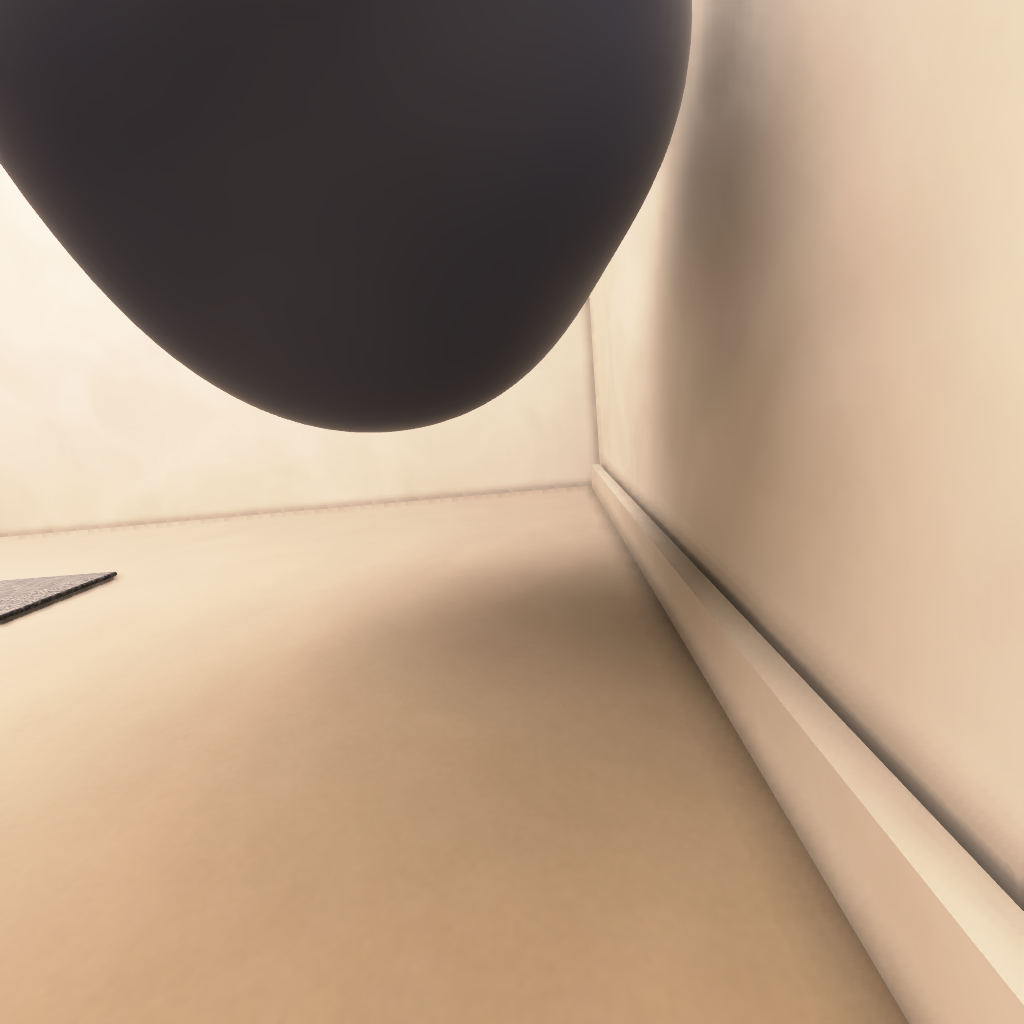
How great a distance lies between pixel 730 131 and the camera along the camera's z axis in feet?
1.502

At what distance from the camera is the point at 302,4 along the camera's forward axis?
23.5 centimetres

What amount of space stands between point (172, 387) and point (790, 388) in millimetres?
2293

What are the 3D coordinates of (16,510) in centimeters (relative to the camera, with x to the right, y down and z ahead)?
(-219.9, -0.7, 212.8)

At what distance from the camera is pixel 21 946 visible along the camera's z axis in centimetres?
32.8

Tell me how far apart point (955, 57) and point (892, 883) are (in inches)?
15.71

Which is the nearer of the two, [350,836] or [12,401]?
[350,836]

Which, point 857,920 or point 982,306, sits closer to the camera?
point 982,306

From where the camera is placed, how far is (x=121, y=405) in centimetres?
199.3

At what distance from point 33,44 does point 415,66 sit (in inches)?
8.62

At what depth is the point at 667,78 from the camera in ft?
1.155

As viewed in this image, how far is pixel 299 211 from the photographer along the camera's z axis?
0.318 meters

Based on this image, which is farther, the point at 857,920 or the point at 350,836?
the point at 350,836

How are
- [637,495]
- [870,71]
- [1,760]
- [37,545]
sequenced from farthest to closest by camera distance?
[37,545]
[637,495]
[1,760]
[870,71]

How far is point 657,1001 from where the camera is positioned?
0.864 ft

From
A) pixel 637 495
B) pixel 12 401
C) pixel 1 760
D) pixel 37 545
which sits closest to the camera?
pixel 1 760

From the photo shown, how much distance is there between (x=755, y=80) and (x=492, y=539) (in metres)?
0.994

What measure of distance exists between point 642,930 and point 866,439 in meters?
0.337

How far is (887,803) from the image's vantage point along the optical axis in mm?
267

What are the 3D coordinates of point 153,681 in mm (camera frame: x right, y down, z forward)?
(-510, 241, 682)

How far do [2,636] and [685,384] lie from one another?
1.313m

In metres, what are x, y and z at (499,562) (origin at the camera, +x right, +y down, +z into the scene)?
(-0.028, 0.112, 1.060)

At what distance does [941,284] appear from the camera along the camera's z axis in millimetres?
235
